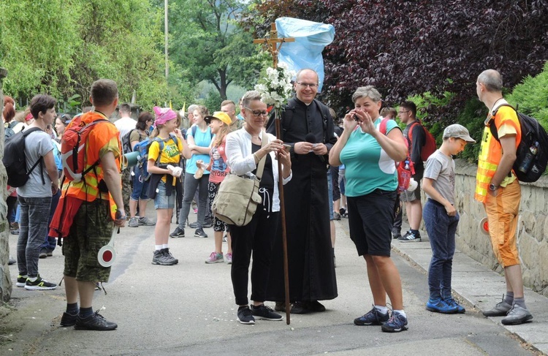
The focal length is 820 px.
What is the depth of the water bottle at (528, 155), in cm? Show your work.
Edge pixels: (536, 141), (521, 171)
True size ~ 29.2 cm
Apparent size = sqrt((536 - 521)**2 + (171 - 141)**2) = 34 px
Depth = focal length * true size / apparent size = 820 * 29.2 / 34 = 704.2 cm
